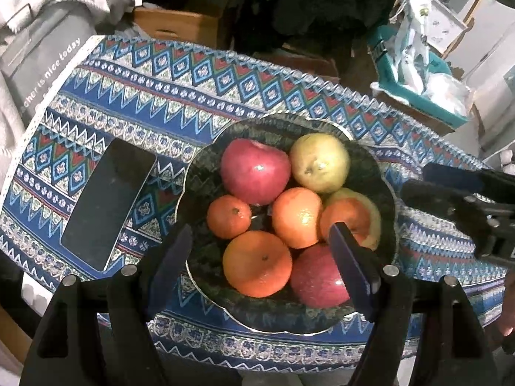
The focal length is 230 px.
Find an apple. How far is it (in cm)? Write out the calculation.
Location: (255, 171)
Edges: (221, 161), (286, 184)
Size in the image = √((286 - 221)² + (184 - 161)²) = 69 px
Real size ≈ 6.8 cm
Depth = focal length × real size / size in the image = 230 × 6.8 / 69 = 22.7 cm
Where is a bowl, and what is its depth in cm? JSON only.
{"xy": [279, 312], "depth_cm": 21.0}
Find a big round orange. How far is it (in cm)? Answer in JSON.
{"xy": [257, 261], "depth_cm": 18.6}
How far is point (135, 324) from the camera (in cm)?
4.7
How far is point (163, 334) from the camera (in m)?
0.168
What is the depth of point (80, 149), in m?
0.236
